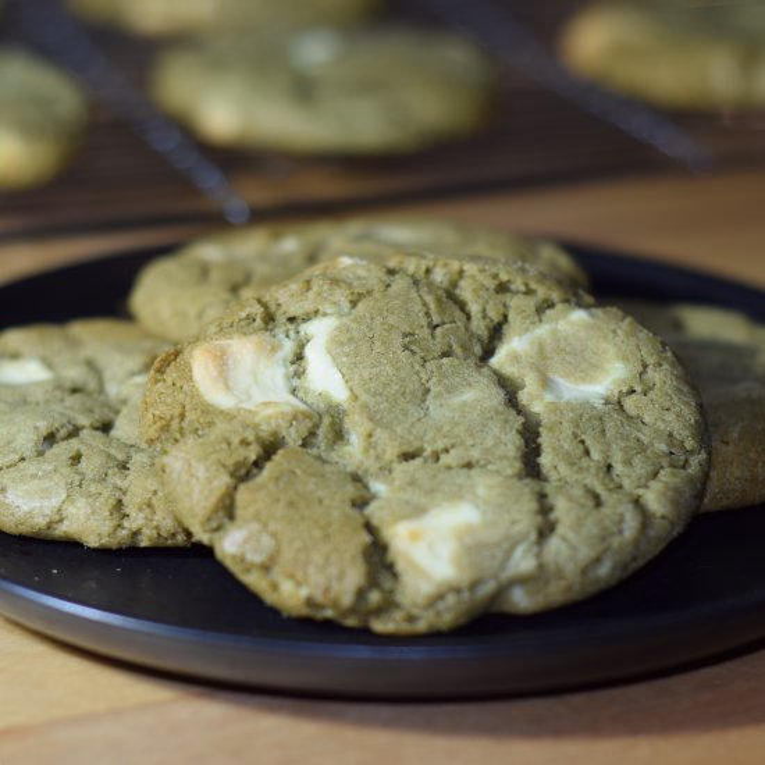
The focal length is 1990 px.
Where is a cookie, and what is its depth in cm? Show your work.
Position in the image: (426, 443)
Edge pixels: (146, 434), (705, 455)
Apparent size = sqrt((705 - 146)^2 + (455 - 434)^2) = 559 px
Real size: about 8.0 cm
Depth = focal length * real size / apparent size = 1990 * 8.0 / 559 = 28.5 cm
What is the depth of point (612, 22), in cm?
55.7
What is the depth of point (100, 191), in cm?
49.3
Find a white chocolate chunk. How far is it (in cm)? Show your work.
Position in the image: (564, 362)
Edge pixels: (488, 362), (623, 362)
Apparent size = 623 - 488 = 135 px
Real size: about 2.0 cm
Depth = focal length * real size / apparent size = 1990 * 2.0 / 135 = 29.5 cm
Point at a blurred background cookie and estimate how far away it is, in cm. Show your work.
Position in the image: (326, 89)
Edge pixels: (150, 89), (493, 89)
Apparent size = 493 - 150 = 343 px
Real size: about 8.5 cm
Depth = focal length * real size / apparent size = 1990 * 8.5 / 343 = 49.3 cm
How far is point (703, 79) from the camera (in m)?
0.525
